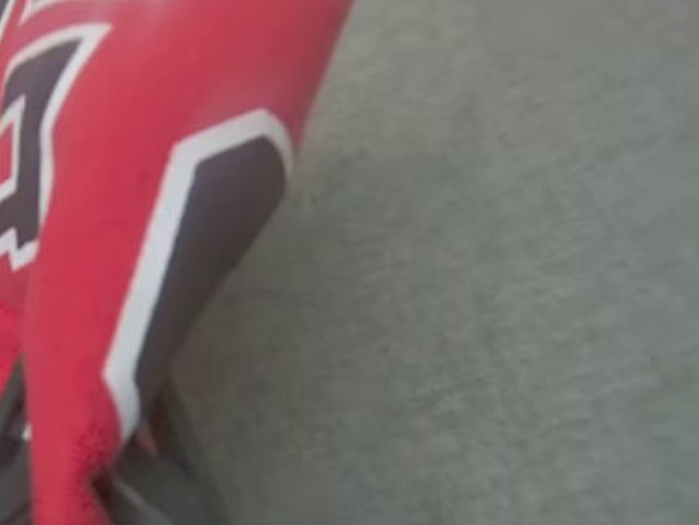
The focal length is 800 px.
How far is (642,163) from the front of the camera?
13.6cm

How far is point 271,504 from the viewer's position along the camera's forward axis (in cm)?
13.1

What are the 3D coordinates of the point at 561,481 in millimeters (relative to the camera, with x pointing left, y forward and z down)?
(-26, 121, 28)

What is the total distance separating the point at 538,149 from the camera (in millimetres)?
143

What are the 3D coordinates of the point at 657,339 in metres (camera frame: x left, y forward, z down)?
(-0.038, 0.125, 0.010)

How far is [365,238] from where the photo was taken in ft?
0.480

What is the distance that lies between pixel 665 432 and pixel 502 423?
0.062 ft

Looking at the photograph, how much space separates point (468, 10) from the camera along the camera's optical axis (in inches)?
6.29

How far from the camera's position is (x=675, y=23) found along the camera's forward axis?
0.474 ft

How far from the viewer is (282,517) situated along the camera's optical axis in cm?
13.0

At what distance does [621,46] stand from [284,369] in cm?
7.4

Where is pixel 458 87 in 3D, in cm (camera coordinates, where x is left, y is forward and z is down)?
(-1.8, 15.3, -3.1)

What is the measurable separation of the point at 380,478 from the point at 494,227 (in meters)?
0.043

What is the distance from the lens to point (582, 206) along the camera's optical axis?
0.136m

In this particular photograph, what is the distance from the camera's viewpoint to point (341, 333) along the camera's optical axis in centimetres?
14.0
